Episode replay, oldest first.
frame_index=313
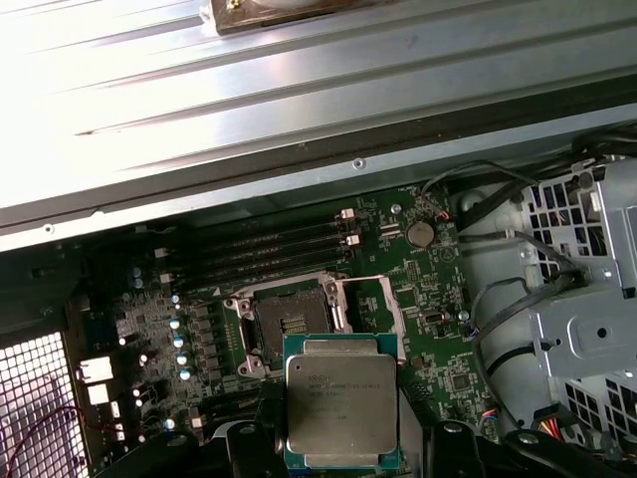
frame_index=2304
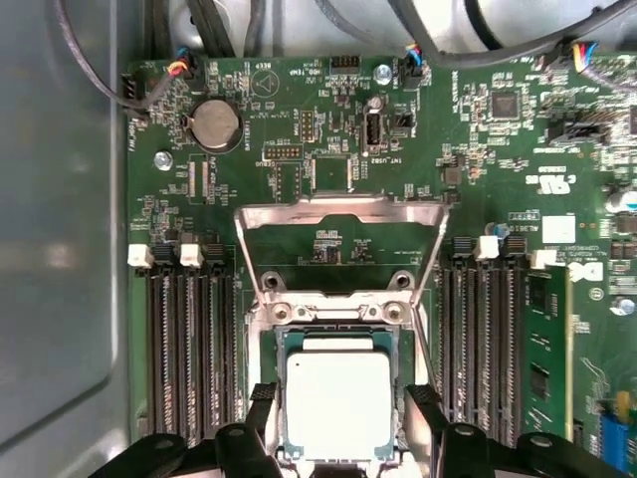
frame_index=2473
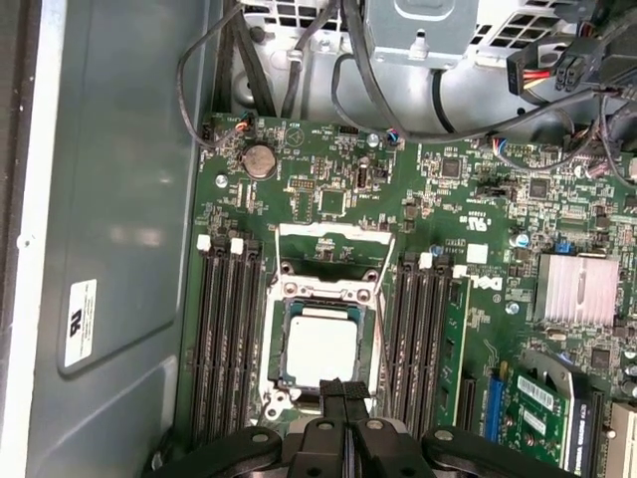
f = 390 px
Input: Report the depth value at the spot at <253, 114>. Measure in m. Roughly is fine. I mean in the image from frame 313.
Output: 0.32
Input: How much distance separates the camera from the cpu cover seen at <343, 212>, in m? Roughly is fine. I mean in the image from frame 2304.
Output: 0.17
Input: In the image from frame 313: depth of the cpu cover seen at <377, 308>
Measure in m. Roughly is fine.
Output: 0.32
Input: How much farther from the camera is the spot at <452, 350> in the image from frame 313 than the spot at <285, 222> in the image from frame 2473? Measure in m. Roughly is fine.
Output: 0.06
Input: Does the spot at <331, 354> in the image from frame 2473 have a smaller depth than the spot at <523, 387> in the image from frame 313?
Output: yep
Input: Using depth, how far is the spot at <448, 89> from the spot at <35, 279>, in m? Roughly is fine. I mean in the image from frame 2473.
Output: 0.26
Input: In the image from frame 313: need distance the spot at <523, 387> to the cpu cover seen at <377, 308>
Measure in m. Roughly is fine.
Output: 0.14
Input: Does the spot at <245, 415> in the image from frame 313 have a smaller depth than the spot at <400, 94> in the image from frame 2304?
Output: nope
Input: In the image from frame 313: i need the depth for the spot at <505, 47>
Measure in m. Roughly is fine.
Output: 0.32
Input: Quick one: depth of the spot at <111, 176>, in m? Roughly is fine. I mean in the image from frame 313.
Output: 0.33
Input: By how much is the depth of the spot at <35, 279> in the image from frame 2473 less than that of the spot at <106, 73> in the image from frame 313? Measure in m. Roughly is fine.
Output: 0.22
